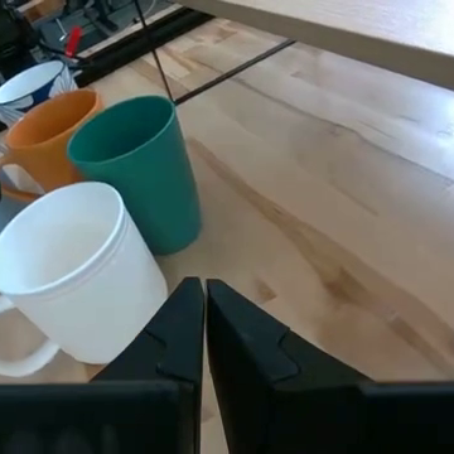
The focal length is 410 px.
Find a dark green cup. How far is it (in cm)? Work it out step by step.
Pixel: (120, 138)
Edges: (102, 111), (200, 220)
Apparent size = sqrt((200 - 102)**2 + (220 - 111)**2) = 147 px
Physical size ~ 11.1 cm
Distance from the camera = focal length * physical size / apparent size = 410 * 11.1 / 147 = 31.0 cm
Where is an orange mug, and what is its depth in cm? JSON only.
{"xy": [44, 153], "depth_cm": 32.1}
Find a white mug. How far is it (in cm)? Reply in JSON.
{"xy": [64, 238], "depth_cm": 26.9}
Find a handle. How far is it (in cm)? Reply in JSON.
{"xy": [19, 367], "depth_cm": 29.1}
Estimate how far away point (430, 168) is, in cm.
29.6
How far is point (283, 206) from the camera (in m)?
0.32
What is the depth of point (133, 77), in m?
0.62
